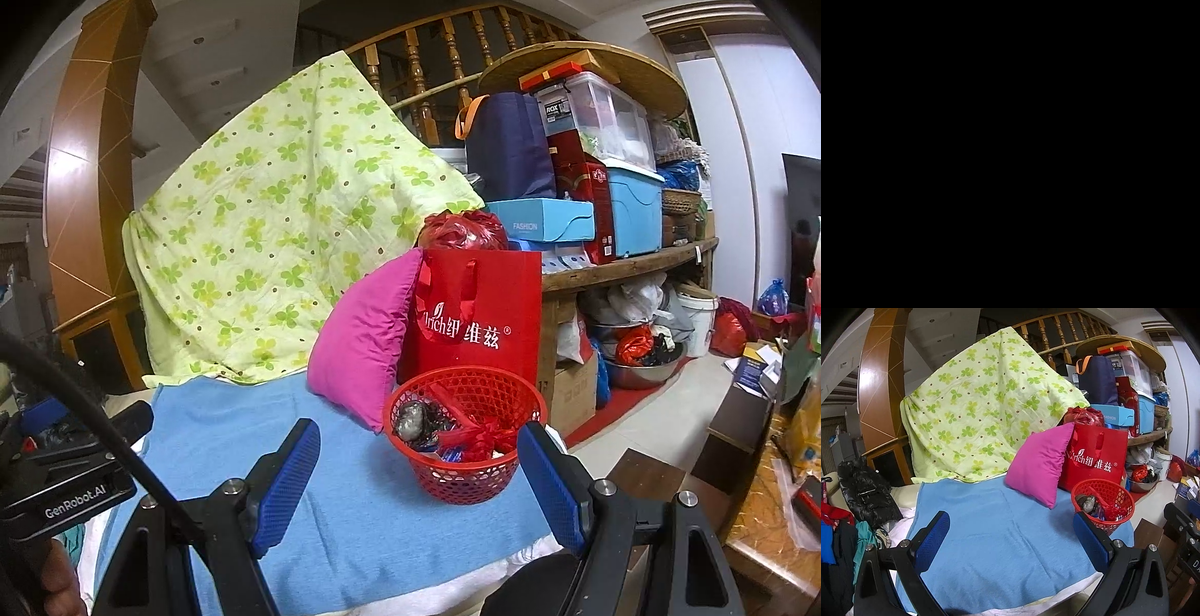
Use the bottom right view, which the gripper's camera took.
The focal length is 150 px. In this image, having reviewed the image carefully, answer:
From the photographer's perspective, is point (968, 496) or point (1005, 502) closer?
point (1005, 502)

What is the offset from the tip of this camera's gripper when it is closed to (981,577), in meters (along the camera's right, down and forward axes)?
(-0.085, 0.282, 0.209)

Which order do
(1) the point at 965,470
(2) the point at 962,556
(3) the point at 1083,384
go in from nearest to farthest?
(2) the point at 962,556, (3) the point at 1083,384, (1) the point at 965,470

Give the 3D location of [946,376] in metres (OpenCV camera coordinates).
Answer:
(-0.561, -0.820, 0.991)

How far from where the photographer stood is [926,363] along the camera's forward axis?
2644 millimetres

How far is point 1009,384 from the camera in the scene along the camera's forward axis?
949 mm

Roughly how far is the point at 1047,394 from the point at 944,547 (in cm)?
98.5

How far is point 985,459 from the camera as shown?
3.731ft

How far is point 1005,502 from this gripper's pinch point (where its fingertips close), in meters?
0.581

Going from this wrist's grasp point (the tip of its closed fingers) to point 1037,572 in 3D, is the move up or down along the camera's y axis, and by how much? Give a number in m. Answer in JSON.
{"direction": "down", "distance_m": 0.257}

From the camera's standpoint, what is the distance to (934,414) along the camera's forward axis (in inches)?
40.98

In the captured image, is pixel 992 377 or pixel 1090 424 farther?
pixel 992 377

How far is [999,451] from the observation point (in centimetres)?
117.0

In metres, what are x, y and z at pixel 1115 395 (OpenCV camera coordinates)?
(0.689, -0.487, 0.668)

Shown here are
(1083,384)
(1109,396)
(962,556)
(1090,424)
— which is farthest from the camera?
(1083,384)

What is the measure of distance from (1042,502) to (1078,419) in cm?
44.3

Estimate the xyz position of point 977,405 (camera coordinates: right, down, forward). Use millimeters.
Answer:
(-278, -543, 1121)

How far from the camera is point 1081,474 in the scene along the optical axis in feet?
1.957

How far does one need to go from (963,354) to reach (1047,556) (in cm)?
154.2

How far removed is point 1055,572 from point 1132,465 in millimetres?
1327

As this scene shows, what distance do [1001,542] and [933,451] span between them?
0.872 metres

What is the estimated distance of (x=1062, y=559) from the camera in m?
0.367

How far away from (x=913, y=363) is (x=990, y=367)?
10.055 ft

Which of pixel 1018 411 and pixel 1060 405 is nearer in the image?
pixel 1060 405

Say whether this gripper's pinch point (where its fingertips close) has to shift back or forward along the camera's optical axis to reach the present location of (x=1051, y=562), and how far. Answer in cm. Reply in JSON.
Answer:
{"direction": "forward", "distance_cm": 23.8}

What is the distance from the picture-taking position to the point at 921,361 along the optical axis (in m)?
2.381

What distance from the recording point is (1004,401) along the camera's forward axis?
1054 millimetres
